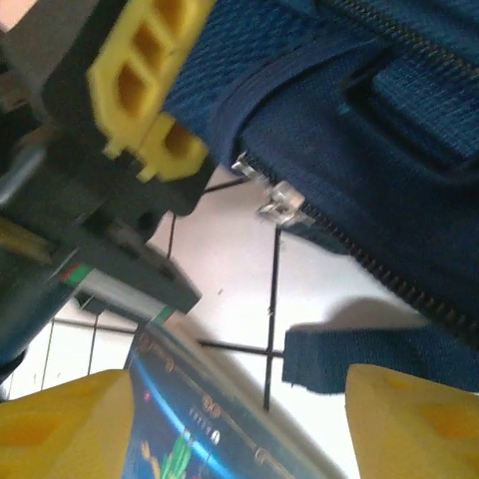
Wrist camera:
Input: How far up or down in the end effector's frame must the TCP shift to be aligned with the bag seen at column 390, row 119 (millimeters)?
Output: It's 60 mm up.
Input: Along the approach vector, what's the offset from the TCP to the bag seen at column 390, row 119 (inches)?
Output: 0.5 in.
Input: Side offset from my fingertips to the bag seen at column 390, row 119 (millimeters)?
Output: It comes to 30 mm right.
